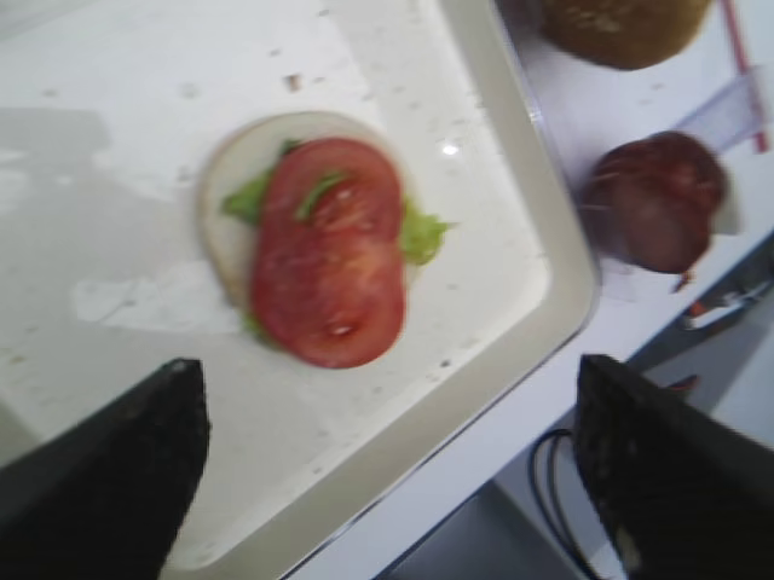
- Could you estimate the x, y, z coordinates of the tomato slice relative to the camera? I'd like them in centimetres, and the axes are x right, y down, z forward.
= (-2.3, 1.2, 22.5)
